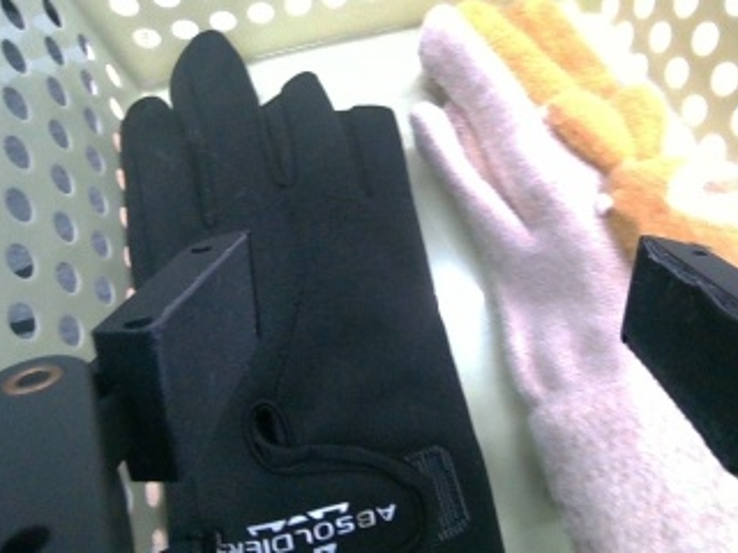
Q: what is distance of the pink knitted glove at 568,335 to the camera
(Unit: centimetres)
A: Depth: 14.2 centimetres.
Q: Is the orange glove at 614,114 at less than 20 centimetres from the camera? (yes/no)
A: Yes.
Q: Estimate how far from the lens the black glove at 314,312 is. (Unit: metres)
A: Maybe 0.153 metres.
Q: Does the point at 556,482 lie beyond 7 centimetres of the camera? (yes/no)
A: Yes.
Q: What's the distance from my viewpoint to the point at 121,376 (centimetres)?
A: It's roughly 7.2 centimetres from the lens.
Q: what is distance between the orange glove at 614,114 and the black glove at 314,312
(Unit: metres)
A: Best guess: 0.109 metres.
